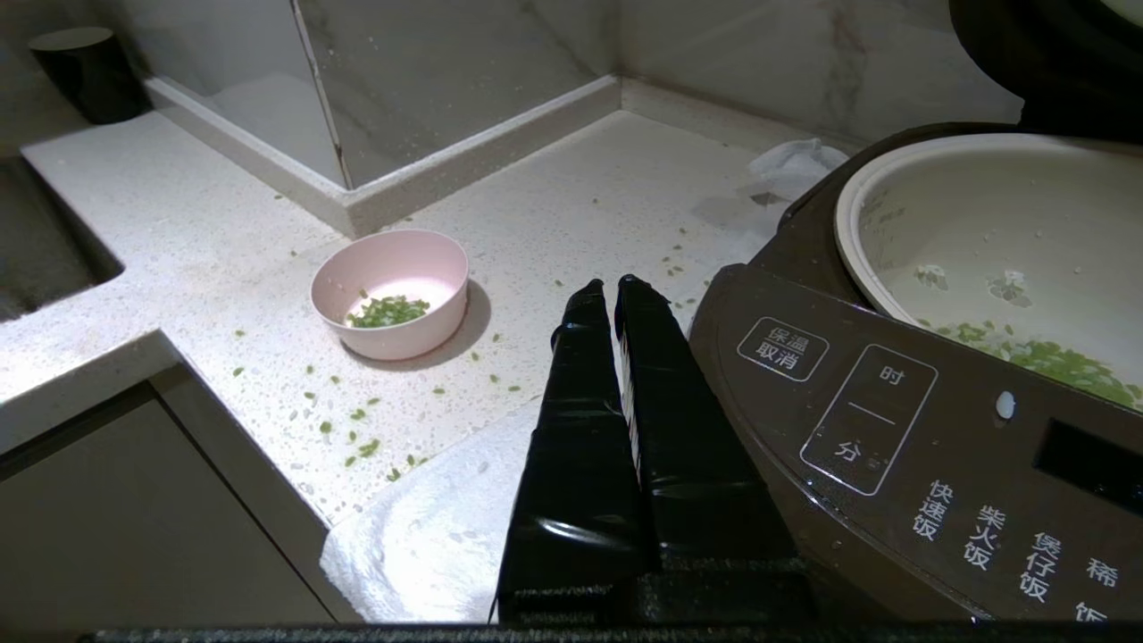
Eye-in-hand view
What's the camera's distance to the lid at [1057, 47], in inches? 11.5 inches.
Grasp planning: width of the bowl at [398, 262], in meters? Close to 0.120 meters.
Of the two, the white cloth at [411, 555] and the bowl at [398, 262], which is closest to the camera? The white cloth sits closer.
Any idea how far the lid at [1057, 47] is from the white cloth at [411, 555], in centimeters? About 43.4 centimeters apart.
